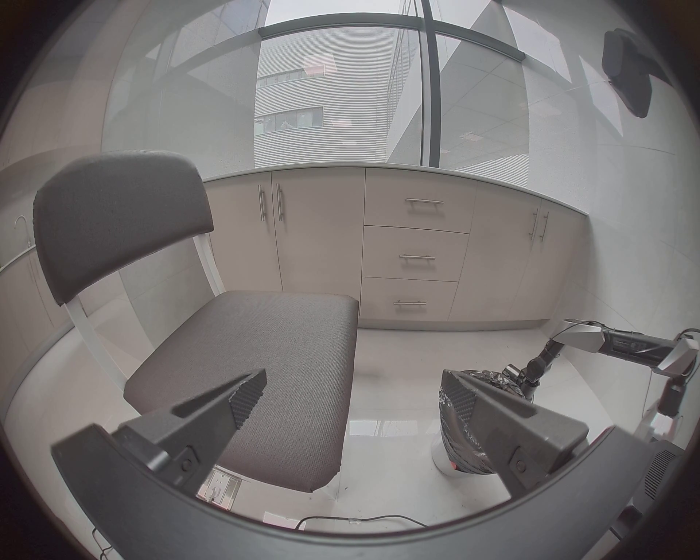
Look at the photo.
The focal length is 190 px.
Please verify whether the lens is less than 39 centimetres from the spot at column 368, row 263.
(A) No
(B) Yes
(A) No
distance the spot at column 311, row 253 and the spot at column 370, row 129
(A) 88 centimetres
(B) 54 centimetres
(A) 88 centimetres
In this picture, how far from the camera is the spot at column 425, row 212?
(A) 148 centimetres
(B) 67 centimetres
(B) 67 centimetres
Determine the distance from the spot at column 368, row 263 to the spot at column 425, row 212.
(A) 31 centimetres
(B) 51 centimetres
(A) 31 centimetres
